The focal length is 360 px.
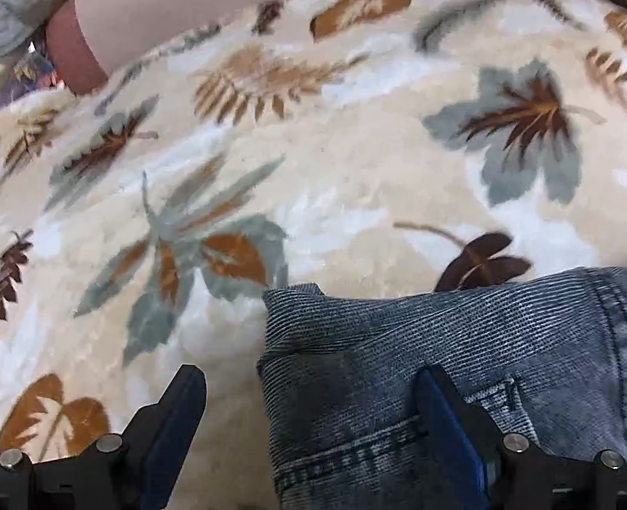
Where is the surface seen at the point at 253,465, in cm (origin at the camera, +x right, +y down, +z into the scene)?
(-2.7, 9.4, 14.1)

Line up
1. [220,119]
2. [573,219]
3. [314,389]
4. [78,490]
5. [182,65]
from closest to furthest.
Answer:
[78,490]
[314,389]
[573,219]
[220,119]
[182,65]

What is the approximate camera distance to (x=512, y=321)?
3.99 inches

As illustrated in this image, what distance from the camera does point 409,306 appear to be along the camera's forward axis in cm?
11.3

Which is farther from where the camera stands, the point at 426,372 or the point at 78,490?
the point at 426,372

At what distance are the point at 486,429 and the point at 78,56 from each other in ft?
2.174

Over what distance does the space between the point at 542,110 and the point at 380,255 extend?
18.0 cm

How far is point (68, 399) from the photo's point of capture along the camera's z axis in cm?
17.6

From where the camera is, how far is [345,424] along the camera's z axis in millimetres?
101

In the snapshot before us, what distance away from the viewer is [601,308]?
9.4 cm

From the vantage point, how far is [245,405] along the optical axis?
0.519ft

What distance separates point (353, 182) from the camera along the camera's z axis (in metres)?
0.217

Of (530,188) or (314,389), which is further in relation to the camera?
(530,188)

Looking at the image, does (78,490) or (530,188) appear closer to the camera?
(78,490)

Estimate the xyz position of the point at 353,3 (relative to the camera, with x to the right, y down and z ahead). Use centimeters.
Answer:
(5.2, -32.1, 37.8)

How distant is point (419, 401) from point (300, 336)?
0.044 metres

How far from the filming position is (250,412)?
156mm

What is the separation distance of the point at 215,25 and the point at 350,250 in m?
0.445

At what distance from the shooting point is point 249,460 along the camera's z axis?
0.142 m

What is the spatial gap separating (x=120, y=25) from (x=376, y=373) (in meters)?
0.585

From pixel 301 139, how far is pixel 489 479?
23.3cm

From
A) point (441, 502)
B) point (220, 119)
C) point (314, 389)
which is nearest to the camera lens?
point (441, 502)

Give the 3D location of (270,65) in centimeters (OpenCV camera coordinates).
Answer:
(-4.1, -18.7, 31.9)
